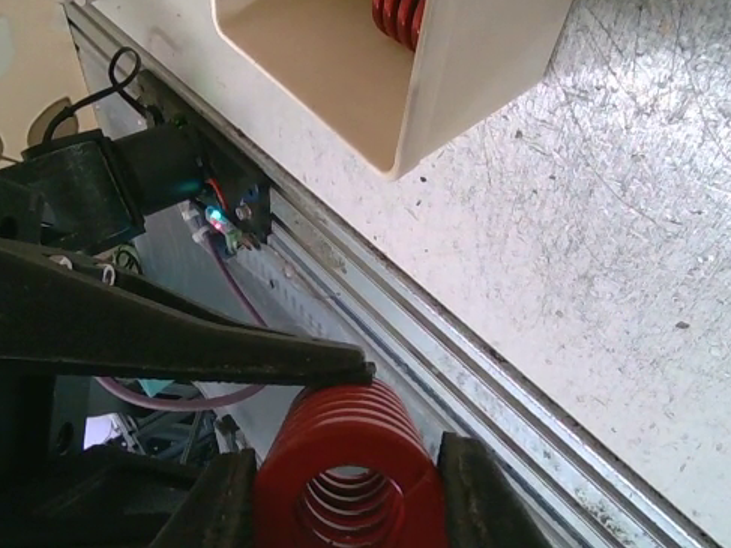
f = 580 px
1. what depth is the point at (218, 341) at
Somewhere near 10.6 cm.
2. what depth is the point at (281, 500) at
Somewhere near 8.8 cm.
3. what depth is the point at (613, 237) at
Somewhere near 20.7 cm.
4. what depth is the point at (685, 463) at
Somewhere near 22.5 cm.
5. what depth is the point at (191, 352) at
Somewhere near 10.4 cm.
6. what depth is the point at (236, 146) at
Somewhere near 42.0 cm.
